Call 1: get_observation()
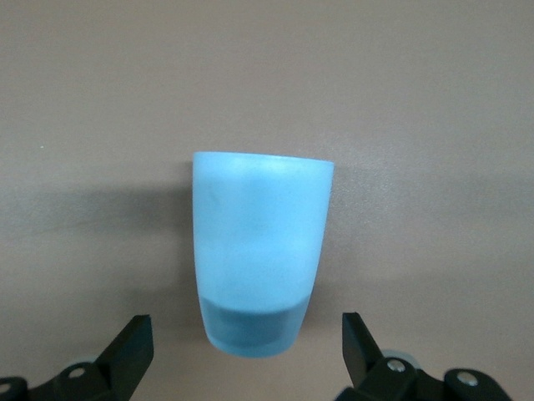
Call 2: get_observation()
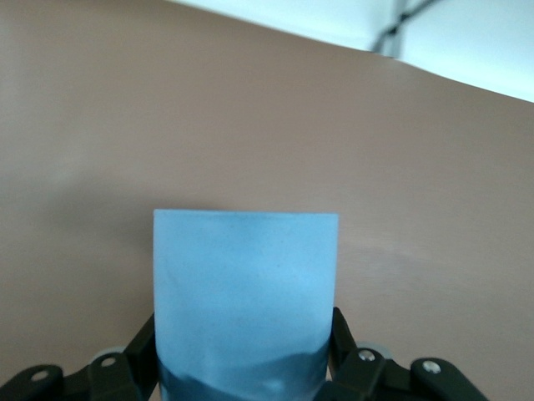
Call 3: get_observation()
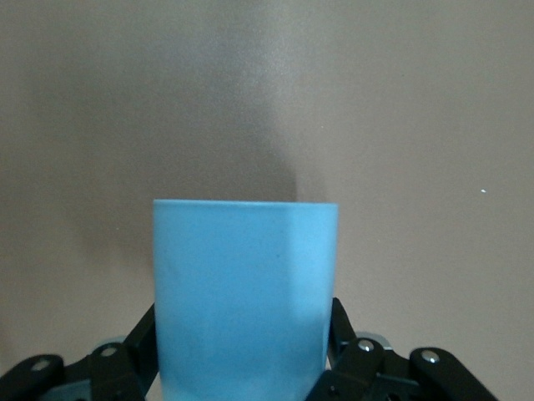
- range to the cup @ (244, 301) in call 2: 11 centimetres
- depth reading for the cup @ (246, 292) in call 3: 11 centimetres
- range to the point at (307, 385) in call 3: 11 centimetres
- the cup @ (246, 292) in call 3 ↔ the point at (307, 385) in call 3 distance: 4 centimetres
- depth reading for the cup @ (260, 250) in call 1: 15 centimetres
